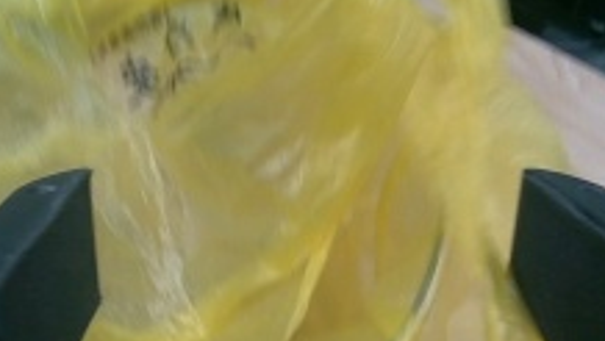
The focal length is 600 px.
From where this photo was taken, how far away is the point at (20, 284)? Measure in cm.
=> 6.9 centimetres or so.
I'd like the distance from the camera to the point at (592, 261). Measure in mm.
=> Somewhere near 83 millimetres.
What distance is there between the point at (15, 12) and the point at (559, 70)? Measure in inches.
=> Approximately 14.1 inches.
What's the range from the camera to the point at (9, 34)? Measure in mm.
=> Somewhere near 160 millimetres.
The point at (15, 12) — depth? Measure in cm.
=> Maybe 15.9 centimetres.
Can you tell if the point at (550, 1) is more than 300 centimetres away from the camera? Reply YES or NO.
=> NO.
